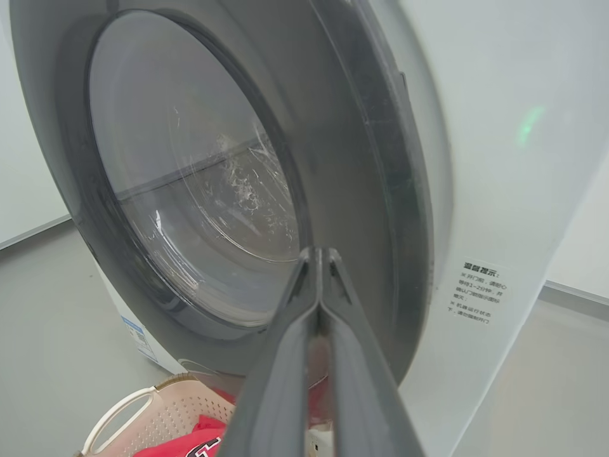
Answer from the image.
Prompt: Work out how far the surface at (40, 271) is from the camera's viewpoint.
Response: 852 millimeters

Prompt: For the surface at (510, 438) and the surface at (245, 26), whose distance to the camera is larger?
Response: the surface at (510, 438)

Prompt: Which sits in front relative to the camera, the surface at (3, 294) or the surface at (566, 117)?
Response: the surface at (566, 117)

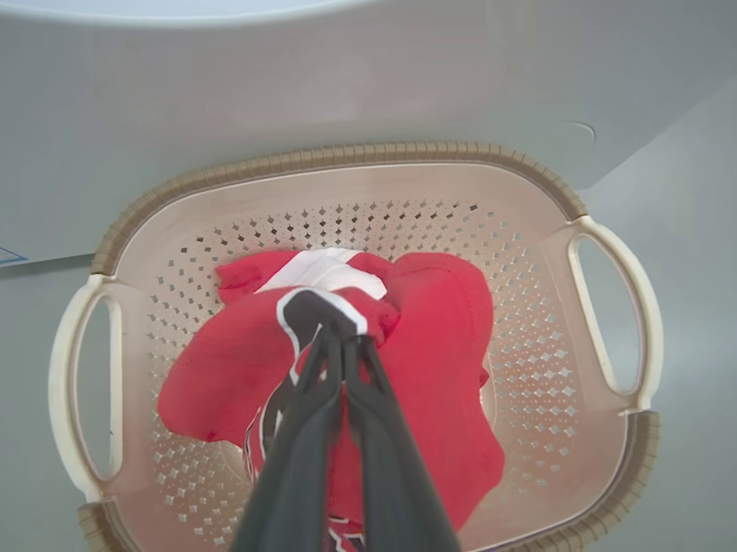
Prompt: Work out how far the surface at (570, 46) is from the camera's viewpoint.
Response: 189 millimeters

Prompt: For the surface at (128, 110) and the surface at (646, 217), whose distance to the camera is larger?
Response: the surface at (646, 217)

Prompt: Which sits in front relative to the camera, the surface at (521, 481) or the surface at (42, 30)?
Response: the surface at (42, 30)

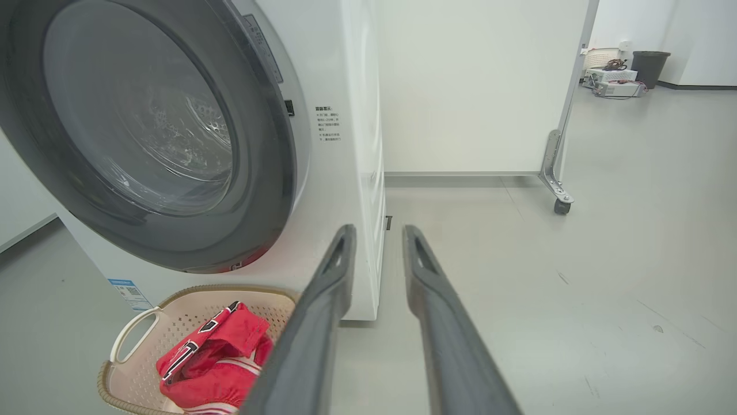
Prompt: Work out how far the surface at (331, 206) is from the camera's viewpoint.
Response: 426 millimeters

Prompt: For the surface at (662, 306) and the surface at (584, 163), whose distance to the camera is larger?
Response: the surface at (584, 163)

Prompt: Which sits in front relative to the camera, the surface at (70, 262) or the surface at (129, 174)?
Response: the surface at (129, 174)

